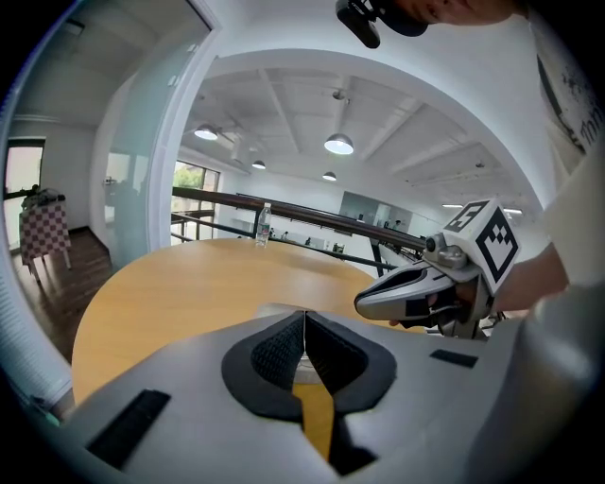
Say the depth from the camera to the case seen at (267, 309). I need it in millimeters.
I'd say 271 millimeters.
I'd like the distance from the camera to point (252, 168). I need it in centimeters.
About 579.5 centimeters.
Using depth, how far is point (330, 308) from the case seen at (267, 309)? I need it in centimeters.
About 18.7 centimeters apart.
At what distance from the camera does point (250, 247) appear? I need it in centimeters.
68.4 centimeters or so.
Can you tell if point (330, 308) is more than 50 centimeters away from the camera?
No.
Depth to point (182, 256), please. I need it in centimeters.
That's 43.3 centimeters.
